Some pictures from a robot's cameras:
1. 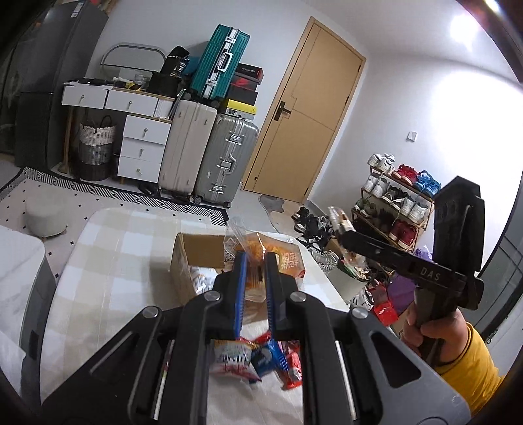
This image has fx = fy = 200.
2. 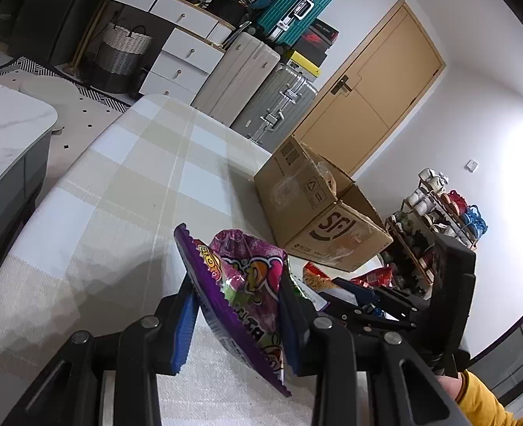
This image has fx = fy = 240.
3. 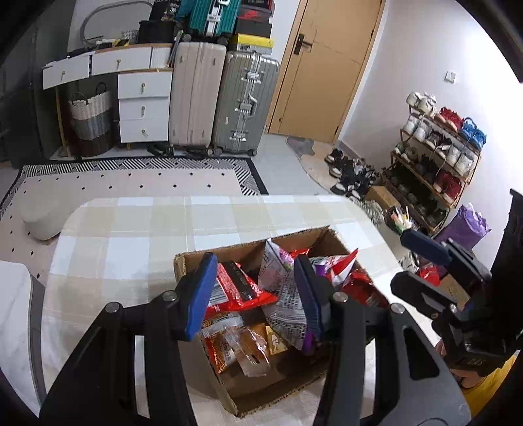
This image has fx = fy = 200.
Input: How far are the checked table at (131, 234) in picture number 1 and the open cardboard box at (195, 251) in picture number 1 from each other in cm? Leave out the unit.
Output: 23.0
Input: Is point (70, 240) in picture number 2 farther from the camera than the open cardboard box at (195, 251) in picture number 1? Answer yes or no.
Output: No
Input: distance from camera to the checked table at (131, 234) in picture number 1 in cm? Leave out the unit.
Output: 53.1
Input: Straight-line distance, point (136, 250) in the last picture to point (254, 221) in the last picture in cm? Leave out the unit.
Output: 24.2
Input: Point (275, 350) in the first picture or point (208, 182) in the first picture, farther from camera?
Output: point (208, 182) in the first picture
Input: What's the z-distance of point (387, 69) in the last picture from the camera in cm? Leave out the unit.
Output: 182.6
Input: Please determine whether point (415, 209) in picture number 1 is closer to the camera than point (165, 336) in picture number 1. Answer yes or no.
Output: No
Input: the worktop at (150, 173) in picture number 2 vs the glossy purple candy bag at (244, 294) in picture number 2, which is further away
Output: worktop
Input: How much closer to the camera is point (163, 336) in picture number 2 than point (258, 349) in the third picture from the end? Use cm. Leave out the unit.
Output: 24.8
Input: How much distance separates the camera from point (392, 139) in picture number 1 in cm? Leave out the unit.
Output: 221.5
